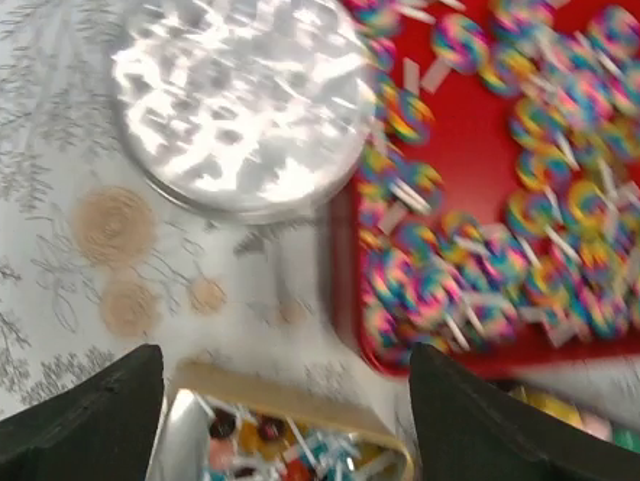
farther one between the surface at <80, 116> and the surface at <268, 9>	The surface at <80, 116>.
the surface at <536, 123>/the surface at <494, 368> farther from lens	The surface at <536, 123>.
real distance the surface at <397, 168> to the surface at <268, 9>	116 mm.
which nearer the surface at <397, 168> or the surface at <210, 47>	The surface at <210, 47>.
the surface at <617, 373> distance from lens	316 mm.
